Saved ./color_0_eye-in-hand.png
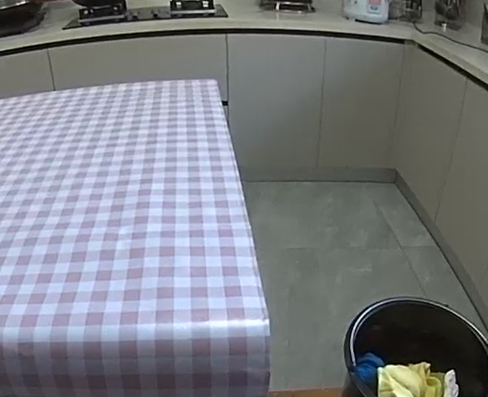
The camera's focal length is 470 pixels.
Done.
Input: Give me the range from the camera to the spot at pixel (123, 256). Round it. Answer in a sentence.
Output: The depth of the spot at pixel (123, 256) is 42 cm.
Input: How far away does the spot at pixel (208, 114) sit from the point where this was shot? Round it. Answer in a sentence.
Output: The distance from the camera to the spot at pixel (208, 114) is 75 cm.
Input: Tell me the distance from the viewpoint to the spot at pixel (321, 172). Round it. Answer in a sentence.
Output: In this image, the depth of the spot at pixel (321, 172) is roughly 233 cm.
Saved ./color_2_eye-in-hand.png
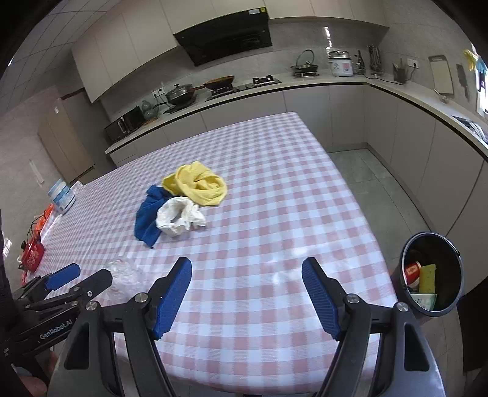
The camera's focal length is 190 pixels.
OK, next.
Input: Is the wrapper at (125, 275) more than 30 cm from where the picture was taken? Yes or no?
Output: No
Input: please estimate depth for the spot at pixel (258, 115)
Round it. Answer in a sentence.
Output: The range from the camera to the spot at pixel (258, 115) is 155 cm.
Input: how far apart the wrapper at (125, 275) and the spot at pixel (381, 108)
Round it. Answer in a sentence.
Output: The vector from the wrapper at (125, 275) to the spot at pixel (381, 108) has a length of 193 cm.
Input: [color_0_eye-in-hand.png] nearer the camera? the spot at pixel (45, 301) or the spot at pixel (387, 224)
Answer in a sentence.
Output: Looking at the spot at pixel (45, 301) and the spot at pixel (387, 224), the camera sits closer to the spot at pixel (45, 301).
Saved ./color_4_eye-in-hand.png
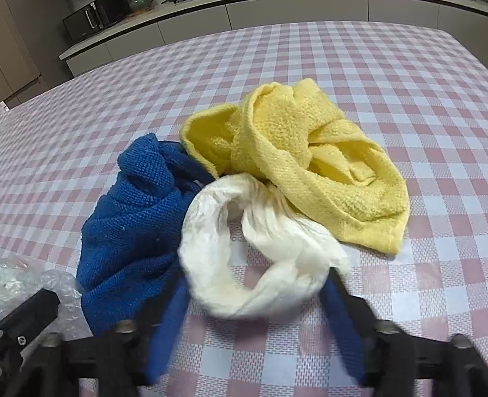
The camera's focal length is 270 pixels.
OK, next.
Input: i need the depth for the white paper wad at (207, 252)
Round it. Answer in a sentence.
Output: From the lens, the white paper wad at (207, 252) is about 11 cm away.
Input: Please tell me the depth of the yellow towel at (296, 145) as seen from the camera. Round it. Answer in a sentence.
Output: From the lens, the yellow towel at (296, 145) is about 13 cm away.
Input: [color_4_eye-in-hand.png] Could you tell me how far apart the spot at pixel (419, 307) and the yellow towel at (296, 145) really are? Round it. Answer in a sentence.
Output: The yellow towel at (296, 145) lies at a distance from the spot at pixel (419, 307) of about 10 cm.
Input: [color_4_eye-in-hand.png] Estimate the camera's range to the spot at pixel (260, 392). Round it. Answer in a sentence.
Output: The camera sees the spot at pixel (260, 392) at a depth of 9 cm.
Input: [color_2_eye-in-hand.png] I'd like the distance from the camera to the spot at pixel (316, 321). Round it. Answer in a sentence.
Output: Judging by eye, the spot at pixel (316, 321) is 15 cm from the camera.
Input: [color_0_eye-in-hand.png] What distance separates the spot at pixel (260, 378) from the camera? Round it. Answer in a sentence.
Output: The z-distance from the camera to the spot at pixel (260, 378) is 35 cm.
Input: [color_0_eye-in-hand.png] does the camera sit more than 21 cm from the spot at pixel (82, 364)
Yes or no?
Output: Yes
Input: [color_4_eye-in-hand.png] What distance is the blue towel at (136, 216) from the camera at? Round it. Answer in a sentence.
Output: Along the camera's viewing axis, the blue towel at (136, 216) is 12 cm out.
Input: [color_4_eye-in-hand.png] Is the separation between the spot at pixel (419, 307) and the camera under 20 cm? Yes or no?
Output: Yes
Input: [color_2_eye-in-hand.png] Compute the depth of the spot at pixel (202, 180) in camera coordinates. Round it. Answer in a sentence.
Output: Measured from the camera, the spot at pixel (202, 180) is 35 cm away.
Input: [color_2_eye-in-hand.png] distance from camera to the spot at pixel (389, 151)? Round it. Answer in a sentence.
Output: Seen from the camera, the spot at pixel (389, 151) lies at a depth of 126 cm.
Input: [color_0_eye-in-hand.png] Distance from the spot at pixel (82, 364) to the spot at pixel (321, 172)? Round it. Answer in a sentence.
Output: As the crow flies, the spot at pixel (321, 172) to the spot at pixel (82, 364) is 208 cm.
